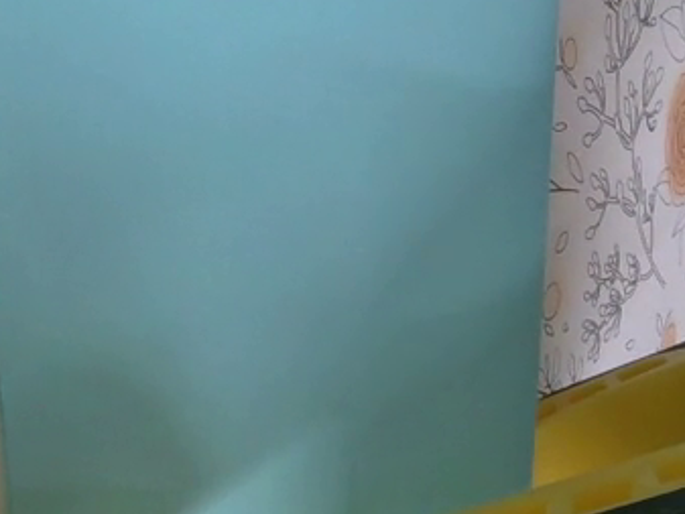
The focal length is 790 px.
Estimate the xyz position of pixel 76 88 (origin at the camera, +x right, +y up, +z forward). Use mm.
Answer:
(-28, 18, 84)

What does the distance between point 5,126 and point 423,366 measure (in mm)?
76

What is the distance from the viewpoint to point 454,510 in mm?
138

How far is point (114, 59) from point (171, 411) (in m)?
0.043

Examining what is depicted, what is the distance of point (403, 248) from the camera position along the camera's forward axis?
12.4cm

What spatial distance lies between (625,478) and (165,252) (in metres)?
0.063

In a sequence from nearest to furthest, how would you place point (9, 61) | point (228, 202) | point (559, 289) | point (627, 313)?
point (9, 61), point (228, 202), point (559, 289), point (627, 313)

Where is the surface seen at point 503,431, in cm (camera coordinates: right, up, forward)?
(2.9, -3.2, 14.3)

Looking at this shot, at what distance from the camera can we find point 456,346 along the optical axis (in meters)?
0.134

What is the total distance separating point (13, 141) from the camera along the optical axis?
3.12 inches

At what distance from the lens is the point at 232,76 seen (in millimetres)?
100

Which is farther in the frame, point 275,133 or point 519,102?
point 519,102

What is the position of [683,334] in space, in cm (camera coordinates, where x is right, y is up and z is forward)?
(11.5, -2.6, 26.9)

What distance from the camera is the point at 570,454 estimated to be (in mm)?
155

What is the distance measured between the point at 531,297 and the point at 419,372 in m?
0.029

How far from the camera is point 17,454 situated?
0.083 meters

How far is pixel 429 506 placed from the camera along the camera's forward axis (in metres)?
0.134

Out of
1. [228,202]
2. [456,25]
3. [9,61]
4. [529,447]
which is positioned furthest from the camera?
[529,447]

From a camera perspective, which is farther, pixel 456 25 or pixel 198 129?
pixel 456 25

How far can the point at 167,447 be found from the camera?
0.099m

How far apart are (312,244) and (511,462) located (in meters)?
0.062

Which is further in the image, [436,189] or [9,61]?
[436,189]

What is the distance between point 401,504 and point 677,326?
168 mm
